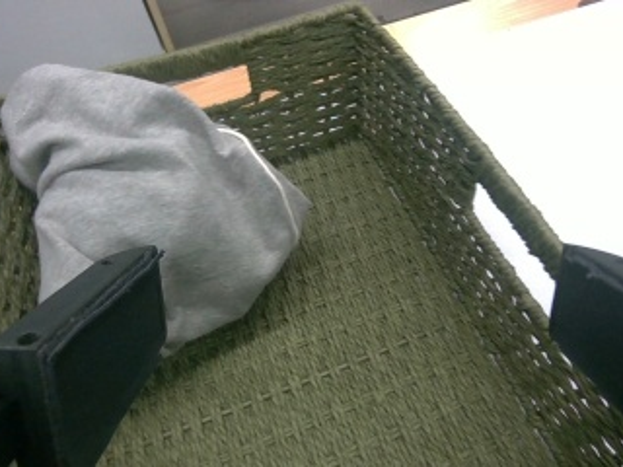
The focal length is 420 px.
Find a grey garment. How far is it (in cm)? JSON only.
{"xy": [145, 176], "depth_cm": 21.4}
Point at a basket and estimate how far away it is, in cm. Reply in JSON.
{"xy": [388, 364], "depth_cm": 26.3}
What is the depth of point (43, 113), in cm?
23.5
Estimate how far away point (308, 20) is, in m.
0.279
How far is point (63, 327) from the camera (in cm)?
6.3
